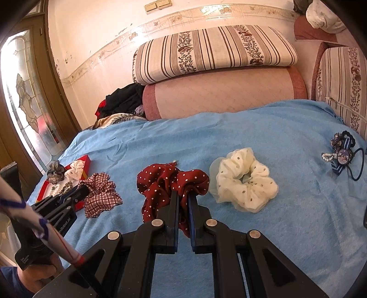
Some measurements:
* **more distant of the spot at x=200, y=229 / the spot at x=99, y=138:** spot at x=99, y=138
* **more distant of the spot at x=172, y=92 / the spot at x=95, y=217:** spot at x=172, y=92
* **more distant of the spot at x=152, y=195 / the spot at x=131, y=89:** spot at x=131, y=89
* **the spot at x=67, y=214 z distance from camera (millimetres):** 120
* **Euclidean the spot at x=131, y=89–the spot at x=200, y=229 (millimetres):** 861
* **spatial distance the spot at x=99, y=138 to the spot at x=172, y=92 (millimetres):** 412
